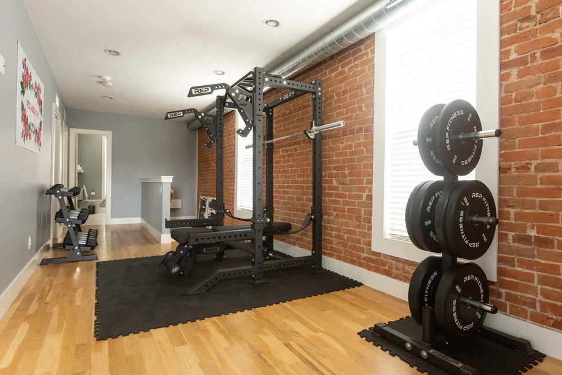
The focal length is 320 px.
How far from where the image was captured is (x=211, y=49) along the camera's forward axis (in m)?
4.03

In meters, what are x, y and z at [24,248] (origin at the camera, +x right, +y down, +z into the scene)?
(-2.54, 0.60, 3.24)

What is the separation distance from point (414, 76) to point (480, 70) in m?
0.65

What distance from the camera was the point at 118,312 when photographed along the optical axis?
8.21 ft

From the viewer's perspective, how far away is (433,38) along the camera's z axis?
8.73ft

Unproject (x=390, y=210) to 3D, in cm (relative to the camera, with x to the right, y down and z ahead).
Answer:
(103, 21, 302)

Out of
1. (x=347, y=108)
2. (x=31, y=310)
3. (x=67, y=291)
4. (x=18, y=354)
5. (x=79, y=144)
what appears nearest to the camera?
(x=18, y=354)

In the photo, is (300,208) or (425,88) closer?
(425,88)

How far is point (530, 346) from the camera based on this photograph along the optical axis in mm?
1906

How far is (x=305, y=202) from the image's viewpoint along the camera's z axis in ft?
13.9

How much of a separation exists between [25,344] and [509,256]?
308 centimetres

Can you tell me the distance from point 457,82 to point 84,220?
191 inches

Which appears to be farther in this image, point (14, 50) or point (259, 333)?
point (14, 50)

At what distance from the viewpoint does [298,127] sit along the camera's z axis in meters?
4.40

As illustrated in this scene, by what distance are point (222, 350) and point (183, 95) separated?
5.29 m

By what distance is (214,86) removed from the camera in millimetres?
3383

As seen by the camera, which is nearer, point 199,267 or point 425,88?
point 425,88

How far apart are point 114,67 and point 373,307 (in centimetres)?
471

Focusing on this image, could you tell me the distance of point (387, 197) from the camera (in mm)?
3037

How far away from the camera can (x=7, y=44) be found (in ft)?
8.34

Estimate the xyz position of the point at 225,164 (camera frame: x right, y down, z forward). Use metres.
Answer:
(-1.21, -0.52, 7.14)

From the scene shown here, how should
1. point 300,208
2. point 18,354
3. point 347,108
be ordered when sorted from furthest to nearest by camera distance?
1. point 300,208
2. point 347,108
3. point 18,354

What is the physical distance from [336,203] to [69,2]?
3.32 m
